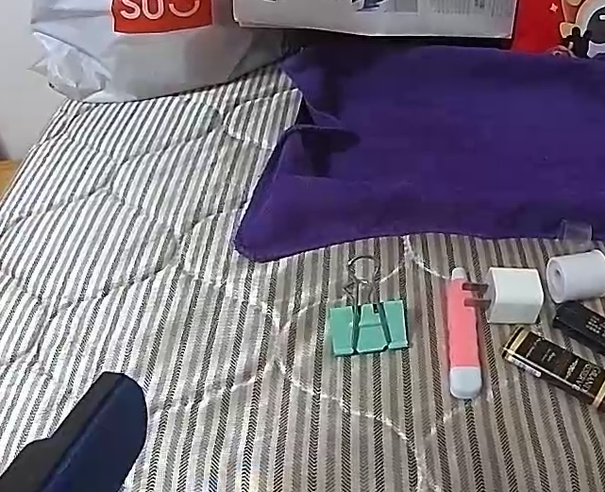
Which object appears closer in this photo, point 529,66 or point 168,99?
point 529,66

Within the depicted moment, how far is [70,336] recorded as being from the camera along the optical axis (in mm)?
334

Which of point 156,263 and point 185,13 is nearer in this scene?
point 156,263

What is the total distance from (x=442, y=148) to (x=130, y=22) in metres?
0.279

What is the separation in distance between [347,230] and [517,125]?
19.5 centimetres

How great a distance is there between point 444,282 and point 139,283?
0.193 m

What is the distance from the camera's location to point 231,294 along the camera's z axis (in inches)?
13.99

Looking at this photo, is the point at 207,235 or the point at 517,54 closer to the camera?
the point at 207,235

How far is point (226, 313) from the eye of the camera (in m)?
0.342

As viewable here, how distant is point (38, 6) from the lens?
18.46 inches

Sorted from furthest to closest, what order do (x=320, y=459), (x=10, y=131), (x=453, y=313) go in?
(x=10, y=131) > (x=453, y=313) > (x=320, y=459)

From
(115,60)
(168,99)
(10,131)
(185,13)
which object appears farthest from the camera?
(10,131)

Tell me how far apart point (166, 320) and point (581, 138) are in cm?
35.6

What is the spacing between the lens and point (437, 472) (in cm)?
25.9

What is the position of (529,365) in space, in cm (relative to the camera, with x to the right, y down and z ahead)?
(12.0, 6.6, 29.0)

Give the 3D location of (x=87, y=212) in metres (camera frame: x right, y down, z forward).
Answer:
(-0.163, -0.023, 0.416)

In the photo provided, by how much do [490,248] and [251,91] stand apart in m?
0.277

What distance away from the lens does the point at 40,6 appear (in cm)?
46.9

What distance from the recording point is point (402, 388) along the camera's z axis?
0.973 feet

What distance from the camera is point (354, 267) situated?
0.360 m

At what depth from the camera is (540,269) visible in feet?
1.138

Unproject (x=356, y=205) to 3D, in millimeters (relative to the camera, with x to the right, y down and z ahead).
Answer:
(34, -25, 363)

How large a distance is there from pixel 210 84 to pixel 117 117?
0.093 metres
